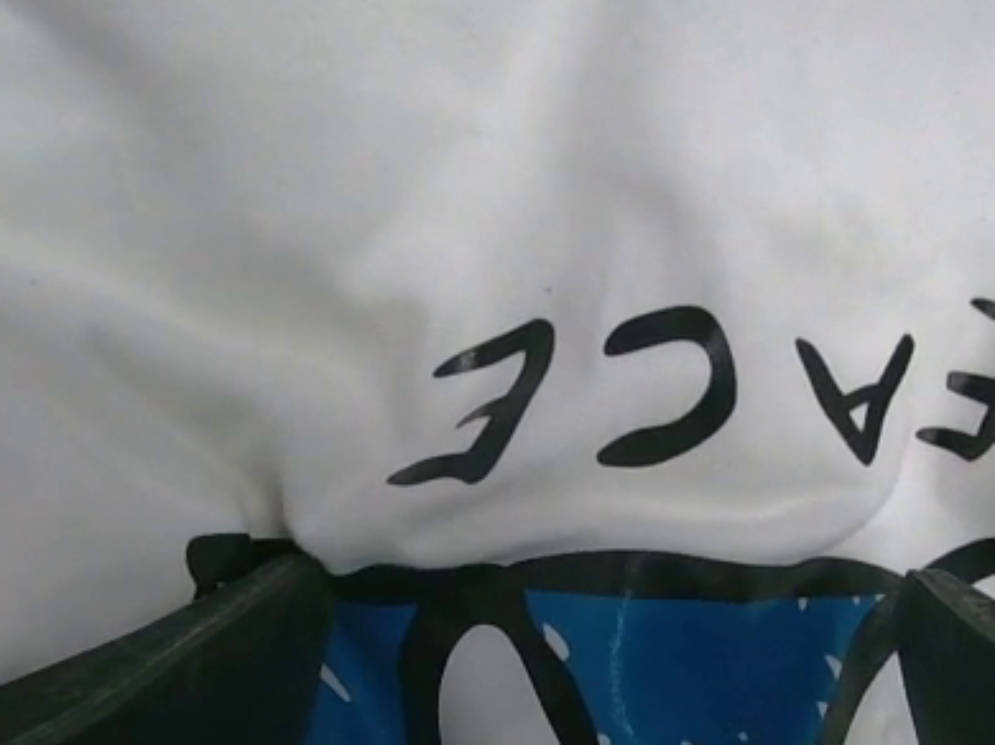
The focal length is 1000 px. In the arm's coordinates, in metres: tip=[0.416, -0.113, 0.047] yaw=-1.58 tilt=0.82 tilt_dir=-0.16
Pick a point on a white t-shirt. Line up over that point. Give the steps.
White t-shirt: at (878, 220)
Going straight down, the gripper lands at: (605, 596)
Error right in the picture ~ 0.037 m
Error up in the picture ~ 0.055 m
Picture right, in the arm's axes = (cos(yaw), sin(yaw)) = (cos(-1.58), sin(-1.58)) = (-0.009, -1.000)
Picture up, in the arm's axes = (-sin(yaw), cos(yaw)) = (1.000, -0.009)
Move = error right * picture right + error up * picture up = 0.037 * (-0.009, -1.000) + 0.055 * (1.000, -0.009) = (0.055, -0.037) m
Target = tip + move = (0.416, -0.113) + (0.055, -0.037) = (0.471, -0.150) m
Length of the move = sqrt(0.055**2 + (-0.037)**2) = 0.066 m
Already lined up (within 0.02 m)? 0.066 >= 0.02, so no
